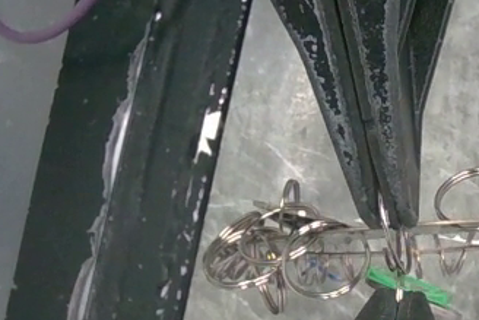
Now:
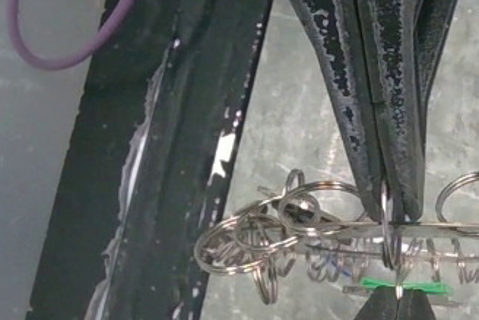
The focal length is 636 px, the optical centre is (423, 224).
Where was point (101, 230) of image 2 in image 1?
[85, 207]
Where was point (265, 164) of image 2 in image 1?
[251, 142]
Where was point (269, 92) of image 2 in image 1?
[255, 70]
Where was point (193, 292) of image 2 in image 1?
[181, 270]
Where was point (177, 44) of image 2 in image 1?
[159, 17]
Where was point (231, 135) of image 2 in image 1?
[217, 112]
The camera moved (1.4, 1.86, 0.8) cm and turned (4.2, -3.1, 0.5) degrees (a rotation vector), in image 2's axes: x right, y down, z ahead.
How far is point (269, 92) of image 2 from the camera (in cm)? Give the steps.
Same point in image 1: (255, 70)
Lens distortion: small
With the camera's turn undone = (255, 70) rotated by (-4.2, 3.1, -0.5) degrees = (292, 121)
Parallax in y = 121 − 92 = 29 px
Pixels from centre = 121 − 224 = -103 px
Depth = (focal length × move down − pixels from centre × move ahead) / parallax = (636 × 1.86 − (-103) × 0.8) / 29 = (1182.96 − (-82.4)) / 29 = 1265.36 / 29 = 43.6 cm
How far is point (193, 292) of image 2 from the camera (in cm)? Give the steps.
Same point in image 1: (181, 270)
Lens distortion: small
With the camera's turn undone = (181, 270) rotated by (-4.2, 3.1, -0.5) degrees = (218, 318)
Parallax in y = 318 − 292 = 26 px
Pixels from centre = 318 − 224 = 94 px
Depth = (focal length × move down − pixels from centre × move ahead) / parallax = (636 × 1.86 − 94 × 0.8) / 26 = (1182.96 − 75.2) / 26 = 1107.76 / 26 = 42.6 cm
